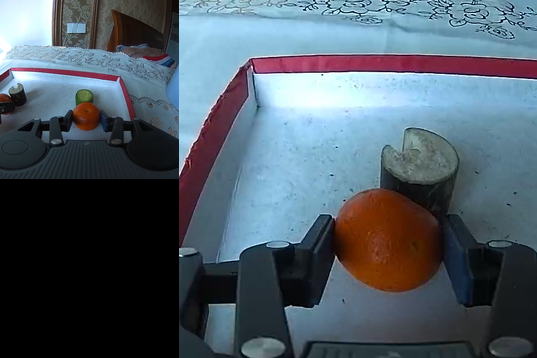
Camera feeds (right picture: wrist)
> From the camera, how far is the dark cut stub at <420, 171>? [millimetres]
about 173 millimetres
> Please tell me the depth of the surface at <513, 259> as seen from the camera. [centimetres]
about 9.4 centimetres
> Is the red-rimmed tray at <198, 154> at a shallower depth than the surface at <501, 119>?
yes
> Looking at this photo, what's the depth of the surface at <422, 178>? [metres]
about 0.170 metres
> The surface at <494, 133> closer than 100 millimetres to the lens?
no
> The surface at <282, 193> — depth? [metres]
about 0.208 metres
